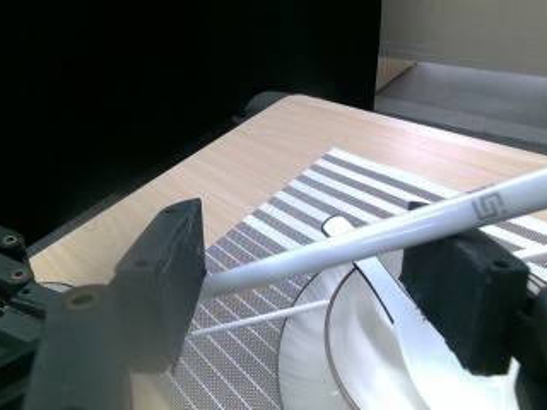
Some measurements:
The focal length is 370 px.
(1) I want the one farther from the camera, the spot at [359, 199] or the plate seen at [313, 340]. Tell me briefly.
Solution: The spot at [359, 199] is deeper.
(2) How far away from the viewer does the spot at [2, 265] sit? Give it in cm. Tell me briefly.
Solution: The depth is 15 centimeters.
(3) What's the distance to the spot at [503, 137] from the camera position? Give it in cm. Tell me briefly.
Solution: That's 145 centimeters.
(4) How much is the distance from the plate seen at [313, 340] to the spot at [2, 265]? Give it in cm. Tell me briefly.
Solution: ~18 centimeters
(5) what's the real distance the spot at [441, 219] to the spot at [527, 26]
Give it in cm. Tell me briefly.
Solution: approx 152 centimeters
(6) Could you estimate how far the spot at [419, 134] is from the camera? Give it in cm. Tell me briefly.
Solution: The depth is 43 centimeters.
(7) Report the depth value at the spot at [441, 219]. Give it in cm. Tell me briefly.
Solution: Somewhere near 7 centimeters.
